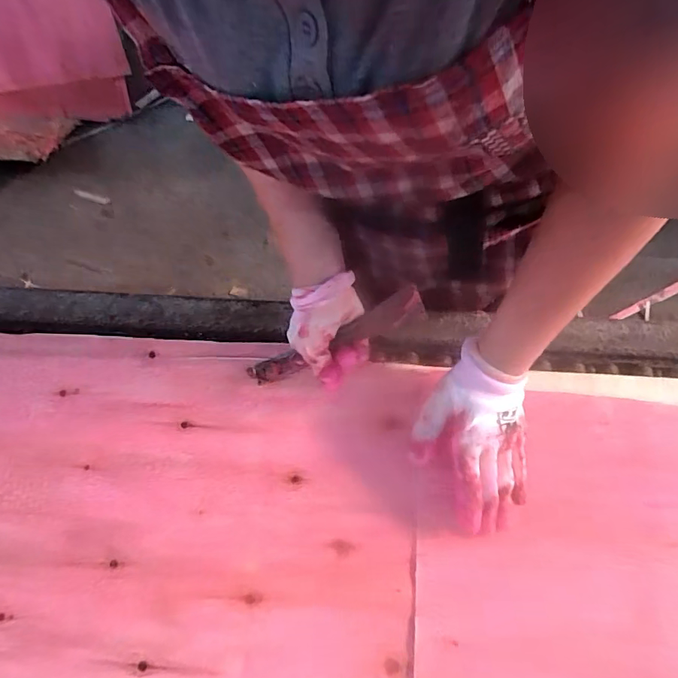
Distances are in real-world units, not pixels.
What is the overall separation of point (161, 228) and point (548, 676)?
60.23 inches

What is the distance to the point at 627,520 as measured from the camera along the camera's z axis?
48.4 cm

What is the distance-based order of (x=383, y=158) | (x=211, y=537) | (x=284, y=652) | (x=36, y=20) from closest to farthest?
(x=383, y=158) < (x=284, y=652) < (x=211, y=537) < (x=36, y=20)

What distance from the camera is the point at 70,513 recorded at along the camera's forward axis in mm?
485

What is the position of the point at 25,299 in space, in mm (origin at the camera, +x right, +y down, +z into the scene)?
(-411, -52, 619)

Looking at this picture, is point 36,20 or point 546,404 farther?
point 36,20

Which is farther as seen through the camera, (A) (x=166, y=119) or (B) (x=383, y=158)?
(A) (x=166, y=119)

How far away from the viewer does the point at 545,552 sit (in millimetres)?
474

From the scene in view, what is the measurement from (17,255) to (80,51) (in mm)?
730

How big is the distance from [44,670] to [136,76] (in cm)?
178.7

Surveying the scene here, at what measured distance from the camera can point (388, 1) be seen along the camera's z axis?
181 millimetres

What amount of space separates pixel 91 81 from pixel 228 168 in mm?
566

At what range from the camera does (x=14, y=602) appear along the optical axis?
1.488ft

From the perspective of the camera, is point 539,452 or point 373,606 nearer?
point 373,606

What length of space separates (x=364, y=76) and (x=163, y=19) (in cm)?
10.2

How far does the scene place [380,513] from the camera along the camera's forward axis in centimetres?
47.8

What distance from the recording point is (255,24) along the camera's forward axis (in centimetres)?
20.8

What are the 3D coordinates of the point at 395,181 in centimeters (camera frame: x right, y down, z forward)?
(4.0, -11.0, 33.1)

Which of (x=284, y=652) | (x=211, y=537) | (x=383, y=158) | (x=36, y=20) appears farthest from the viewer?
(x=36, y=20)

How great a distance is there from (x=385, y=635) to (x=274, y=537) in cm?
13.5

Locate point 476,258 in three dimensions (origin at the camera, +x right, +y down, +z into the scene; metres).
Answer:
(0.133, -0.078, 0.457)

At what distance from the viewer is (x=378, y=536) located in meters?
0.469

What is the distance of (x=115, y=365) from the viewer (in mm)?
534
